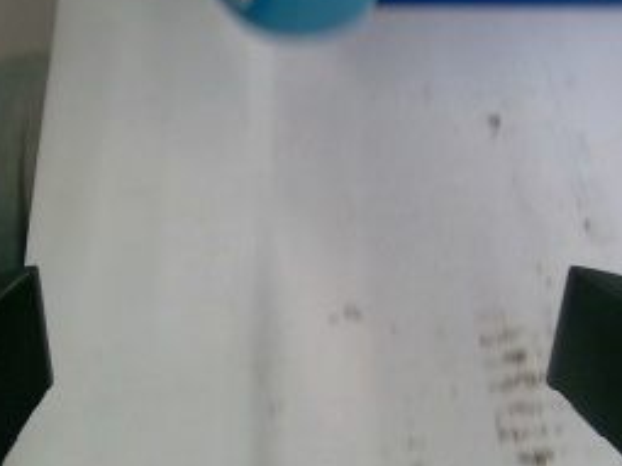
| distance from camera to point [471, 386] (cm) | 25.6 |
| distance between point [345, 89] and point [415, 145] (cm) | 5.3 |
| point [311, 201] depth value (cm) | 28.4 |
| point [345, 89] depth value (cm) | 31.6 |
